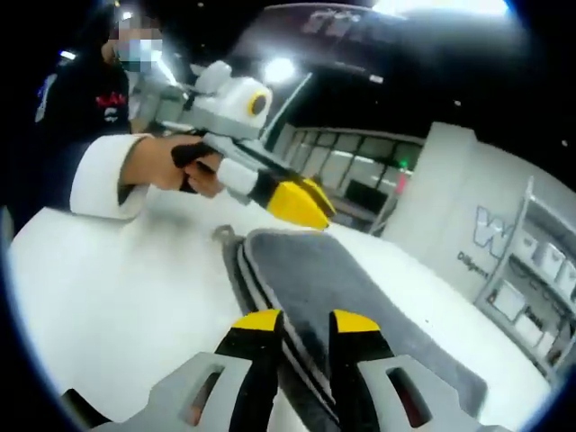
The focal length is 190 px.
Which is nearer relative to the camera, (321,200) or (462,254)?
(321,200)

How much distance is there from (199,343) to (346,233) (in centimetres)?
59.7

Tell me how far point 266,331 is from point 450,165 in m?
2.817

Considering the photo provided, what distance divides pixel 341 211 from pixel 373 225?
62.7 cm

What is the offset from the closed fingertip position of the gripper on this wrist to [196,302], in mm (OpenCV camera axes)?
(-96, 9, 2)

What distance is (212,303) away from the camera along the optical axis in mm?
139

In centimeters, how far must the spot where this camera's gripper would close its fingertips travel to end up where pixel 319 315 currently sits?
3.7

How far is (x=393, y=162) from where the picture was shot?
338.9 cm

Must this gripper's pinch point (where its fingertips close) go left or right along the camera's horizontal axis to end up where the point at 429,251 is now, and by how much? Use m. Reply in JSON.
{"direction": "right", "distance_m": 1.654}

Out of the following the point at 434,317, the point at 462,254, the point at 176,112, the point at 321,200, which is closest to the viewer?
the point at 321,200

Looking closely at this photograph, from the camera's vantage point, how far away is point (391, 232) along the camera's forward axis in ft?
8.031

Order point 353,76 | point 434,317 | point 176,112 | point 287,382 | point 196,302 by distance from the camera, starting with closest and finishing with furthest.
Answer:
1. point 287,382
2. point 196,302
3. point 434,317
4. point 353,76
5. point 176,112

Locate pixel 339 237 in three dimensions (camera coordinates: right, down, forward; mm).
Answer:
(113, 38, 544)

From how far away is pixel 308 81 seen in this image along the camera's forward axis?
1.292 feet

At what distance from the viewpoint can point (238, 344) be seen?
2.68 inches

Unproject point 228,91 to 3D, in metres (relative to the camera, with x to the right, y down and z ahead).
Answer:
(-0.067, -0.122, 0.135)

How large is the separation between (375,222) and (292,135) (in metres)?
4.957

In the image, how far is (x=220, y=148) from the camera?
14.1 centimetres

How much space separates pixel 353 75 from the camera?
36.8 cm

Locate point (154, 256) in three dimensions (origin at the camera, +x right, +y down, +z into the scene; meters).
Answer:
(-0.143, 0.032, 0.144)

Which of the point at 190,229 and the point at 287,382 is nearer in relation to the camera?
the point at 287,382

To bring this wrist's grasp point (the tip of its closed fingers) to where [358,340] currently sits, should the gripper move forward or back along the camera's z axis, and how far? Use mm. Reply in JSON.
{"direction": "back", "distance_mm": 53}

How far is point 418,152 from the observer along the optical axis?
2.950 m

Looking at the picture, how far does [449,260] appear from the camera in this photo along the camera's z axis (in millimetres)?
1865

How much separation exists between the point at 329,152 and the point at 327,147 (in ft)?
0.902

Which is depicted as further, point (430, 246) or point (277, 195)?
point (430, 246)

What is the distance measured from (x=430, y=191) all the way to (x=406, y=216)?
0.495m
